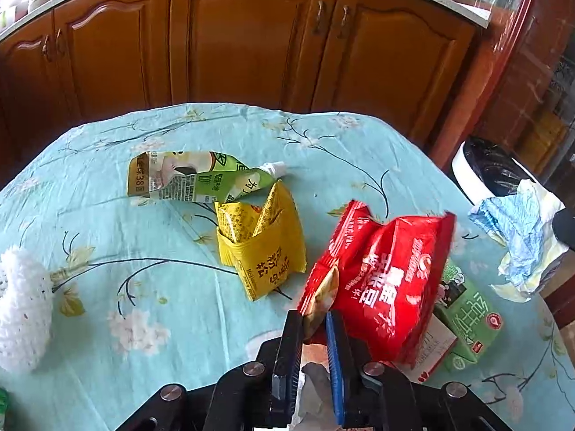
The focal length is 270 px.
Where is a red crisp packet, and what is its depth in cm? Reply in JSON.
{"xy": [376, 272], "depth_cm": 12.6}
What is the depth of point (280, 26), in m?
0.556
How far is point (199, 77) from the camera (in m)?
0.652
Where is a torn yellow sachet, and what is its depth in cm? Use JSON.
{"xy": [261, 243], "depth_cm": 15.3}
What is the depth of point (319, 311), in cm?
12.1
